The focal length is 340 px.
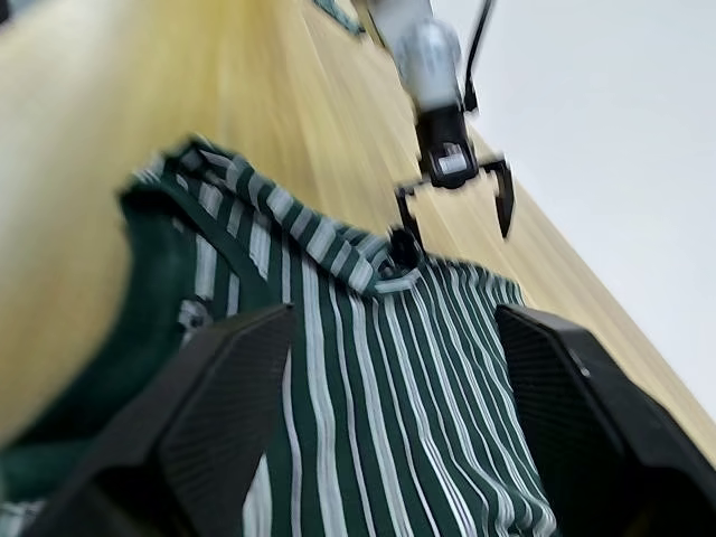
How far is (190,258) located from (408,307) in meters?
0.173

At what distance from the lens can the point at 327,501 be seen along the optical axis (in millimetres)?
153

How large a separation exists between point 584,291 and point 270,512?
0.691m

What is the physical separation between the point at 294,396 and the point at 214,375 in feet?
0.403

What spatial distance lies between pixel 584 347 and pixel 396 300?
0.221 metres

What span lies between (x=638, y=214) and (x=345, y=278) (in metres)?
0.710

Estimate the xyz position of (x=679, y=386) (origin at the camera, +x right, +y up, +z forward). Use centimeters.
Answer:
(54.8, -17.2, 58.9)

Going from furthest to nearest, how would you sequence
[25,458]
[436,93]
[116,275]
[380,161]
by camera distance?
[380,161] → [436,93] → [116,275] → [25,458]

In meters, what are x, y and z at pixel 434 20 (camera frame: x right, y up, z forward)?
(0.056, 0.222, 0.282)

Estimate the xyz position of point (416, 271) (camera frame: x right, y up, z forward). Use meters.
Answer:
(0.050, 0.017, 0.336)

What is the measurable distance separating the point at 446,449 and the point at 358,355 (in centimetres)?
8.1

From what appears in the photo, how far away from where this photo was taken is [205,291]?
0.180 m

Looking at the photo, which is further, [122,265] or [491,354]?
[491,354]

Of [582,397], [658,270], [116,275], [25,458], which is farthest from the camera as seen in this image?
[658,270]

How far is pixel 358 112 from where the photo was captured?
53.7cm

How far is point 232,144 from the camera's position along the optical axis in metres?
0.285

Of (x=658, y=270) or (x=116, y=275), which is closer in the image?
(x=116, y=275)

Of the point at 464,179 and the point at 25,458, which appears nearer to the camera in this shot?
the point at 25,458

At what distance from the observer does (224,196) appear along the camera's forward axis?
237 millimetres

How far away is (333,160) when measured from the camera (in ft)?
1.266

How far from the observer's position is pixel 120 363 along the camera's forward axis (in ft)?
0.446

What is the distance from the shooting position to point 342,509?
0.155 metres

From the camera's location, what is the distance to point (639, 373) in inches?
22.34
